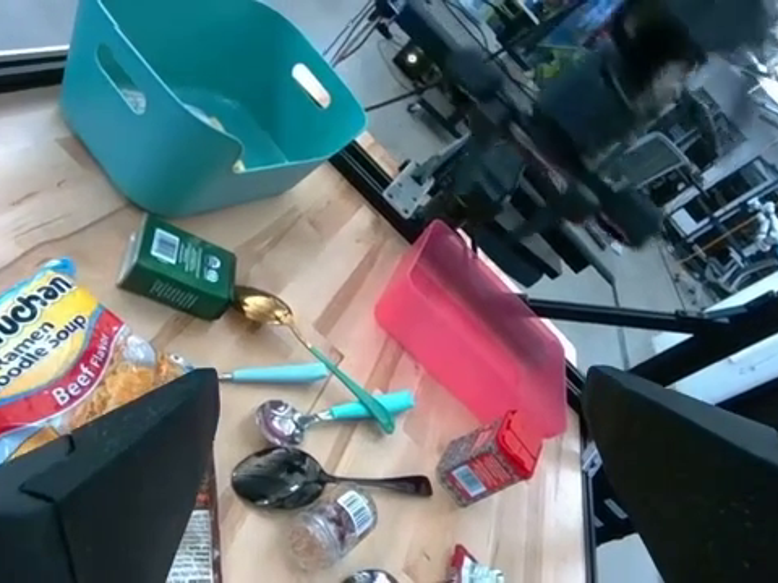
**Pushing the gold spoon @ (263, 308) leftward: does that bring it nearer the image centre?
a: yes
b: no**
b

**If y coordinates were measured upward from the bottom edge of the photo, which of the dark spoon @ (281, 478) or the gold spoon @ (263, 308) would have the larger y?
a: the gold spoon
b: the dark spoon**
a

